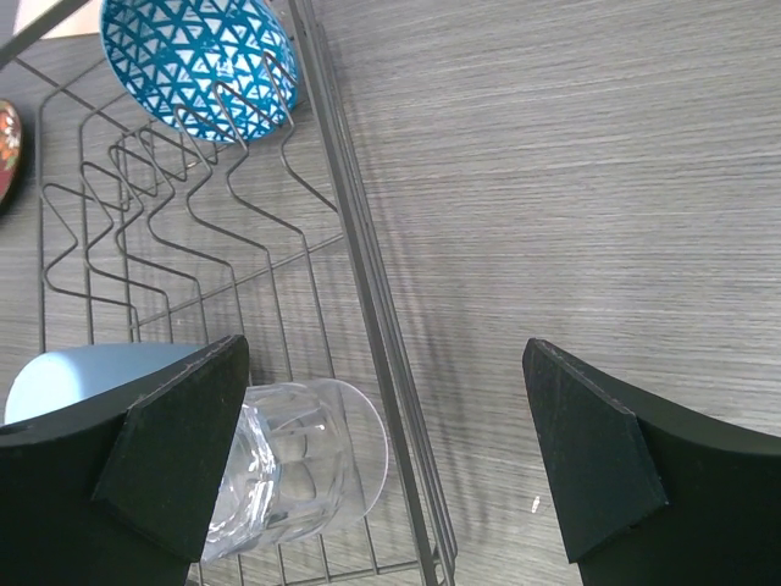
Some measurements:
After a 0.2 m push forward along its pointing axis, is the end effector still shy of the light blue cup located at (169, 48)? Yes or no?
Yes.
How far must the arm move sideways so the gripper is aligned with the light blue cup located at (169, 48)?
14.8 cm left or so.
